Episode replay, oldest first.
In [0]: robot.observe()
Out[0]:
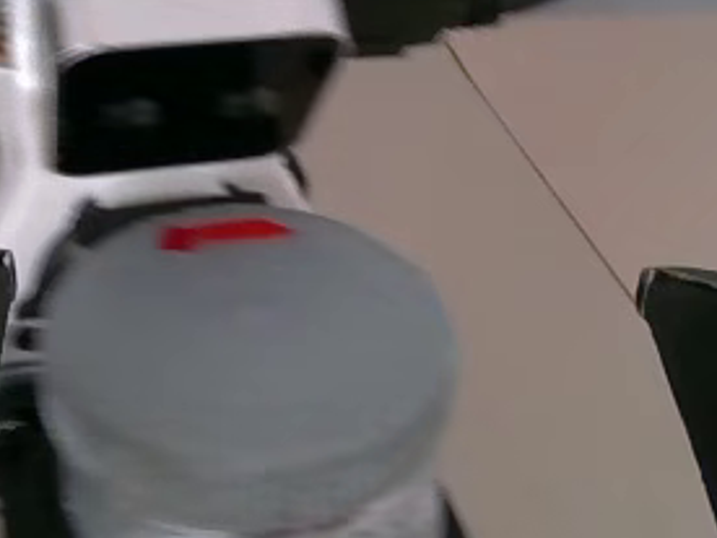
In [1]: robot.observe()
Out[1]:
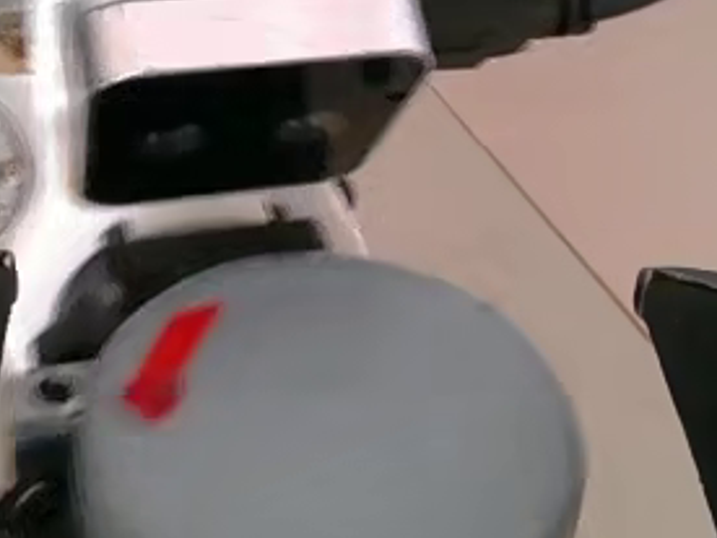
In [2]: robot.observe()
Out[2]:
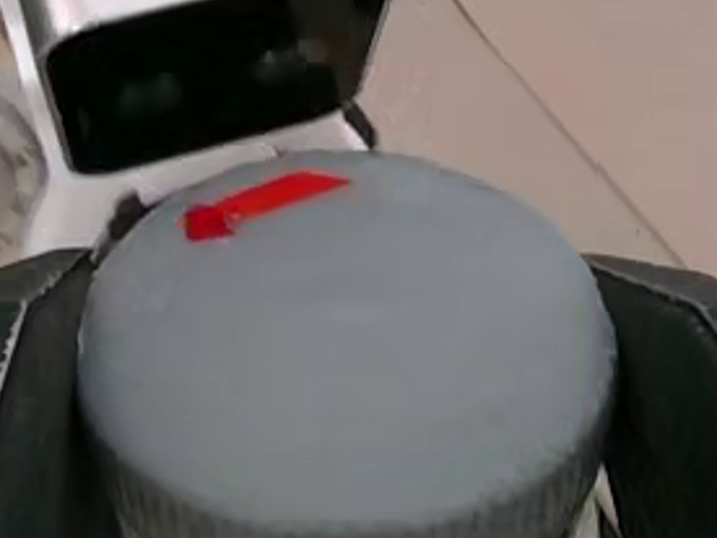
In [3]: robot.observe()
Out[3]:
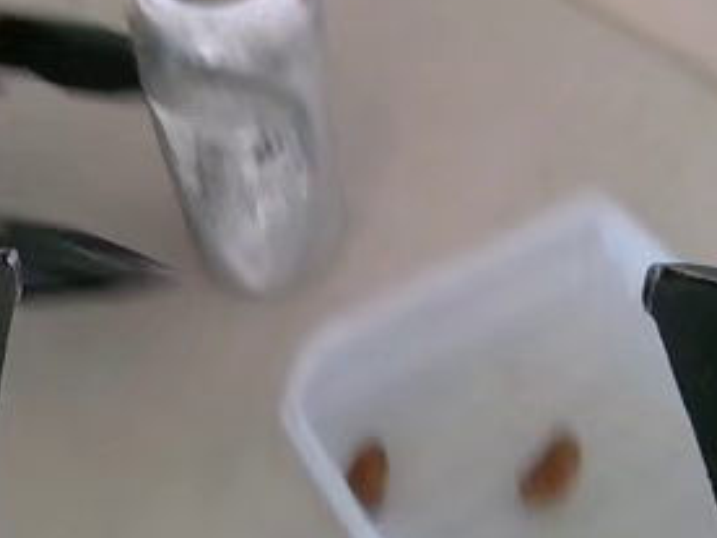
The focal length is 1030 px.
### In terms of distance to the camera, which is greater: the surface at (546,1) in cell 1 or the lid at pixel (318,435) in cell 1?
The surface at (546,1) in cell 1

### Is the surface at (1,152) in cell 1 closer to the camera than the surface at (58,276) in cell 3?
Yes

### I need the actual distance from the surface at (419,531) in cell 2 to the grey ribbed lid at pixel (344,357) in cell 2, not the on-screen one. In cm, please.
Approximately 1.6 cm

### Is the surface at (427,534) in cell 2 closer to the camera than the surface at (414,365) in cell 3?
Yes

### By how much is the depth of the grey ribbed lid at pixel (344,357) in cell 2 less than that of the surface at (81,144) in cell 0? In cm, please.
5.4 cm

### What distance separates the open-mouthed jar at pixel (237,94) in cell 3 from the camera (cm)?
Approximately 26.5 cm

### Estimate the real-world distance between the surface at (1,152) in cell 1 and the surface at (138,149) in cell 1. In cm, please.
Approximately 11.0 cm

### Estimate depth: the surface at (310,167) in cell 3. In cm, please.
Approximately 29.6 cm

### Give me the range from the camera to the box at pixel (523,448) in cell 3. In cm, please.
Approximately 28.6 cm

